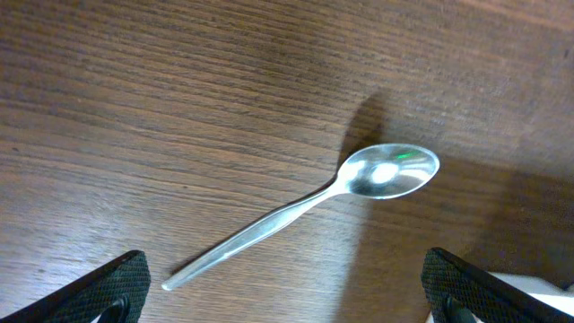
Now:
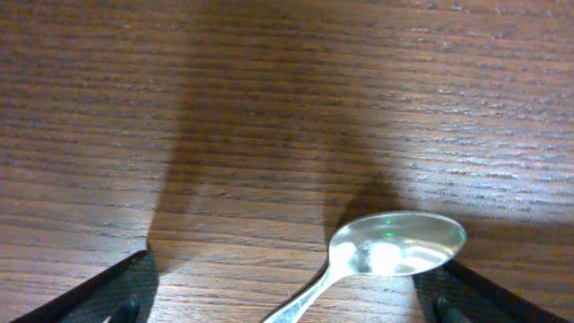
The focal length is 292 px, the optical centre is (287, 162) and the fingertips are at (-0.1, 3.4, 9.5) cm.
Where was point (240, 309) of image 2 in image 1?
[242, 211]
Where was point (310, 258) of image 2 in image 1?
[301, 171]
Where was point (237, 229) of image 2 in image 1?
[251, 141]
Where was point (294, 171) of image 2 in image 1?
[300, 101]
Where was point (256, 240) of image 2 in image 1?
[264, 153]
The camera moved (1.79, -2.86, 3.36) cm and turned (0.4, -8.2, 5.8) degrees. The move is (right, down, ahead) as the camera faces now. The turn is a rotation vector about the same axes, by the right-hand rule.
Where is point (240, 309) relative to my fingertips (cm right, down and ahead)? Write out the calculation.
Match in image 1: (242, 211)
Lens distortion: small
Without the rotation = (242, 211) rotated by (-0.4, 8.2, -5.8) degrees = (289, 215)
Shift in y = 215 - 309 = -94 px
Pixels from centre = 215 - 162 = 53 px
Depth = (focal length * move down - pixels from centre * move ahead) / shift = (292 * (-2.86) - 53 * 3.36) / (-94) = (-835.12 - 178.08) / (-94) = -1013.2 / (-94) = 10.8 cm
Right of the camera = (x - centre x) * depth / focal length = (240 - 287) * 10.8 / 292 = -1.7 cm
Down from the camera = (y - centre y) * depth / focal length = (309 - 162) * 10.8 / 292 = 5.4 cm
Offset = (right, down, depth) - fingertips = (-1.7, 5.4, 10.8) - (-0.1, 3.4, 9.5) = (-1.6, 2.0, 1.3) cm
Between the fingers? no
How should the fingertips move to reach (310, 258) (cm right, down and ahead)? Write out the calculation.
Match in image 1: (301, 171)
Lens distortion: small
Without the rotation = (301, 171) rotated by (-0.4, 8.2, -5.8) degrees = (344, 170)
Shift in y = 170 - 258 = -88 px
Pixels from centre = 170 - 162 = 8 px
Depth = (focal length * move down - pixels from centre * move ahead) / shift = (292 * (-2.86) - 8 * 3.36) / (-88) = (-835.12 - 26.88) / (-88) = -862 / (-88) = 9.8 cm
Right of the camera = (x - centre x) * depth / focal length = (310 - 287) * 9.8 / 292 = 0.8 cm
Down from the camera = (y - centre y) * depth / focal length = (258 - 162) * 9.8 / 292 = 3.2 cm
Offset = (right, down, depth) - fingertips = (0.8, 3.2, 9.8) - (-0.1, 3.4, 9.5) = (0.9, -0.2, 0.3) cm
Between the fingers? yes
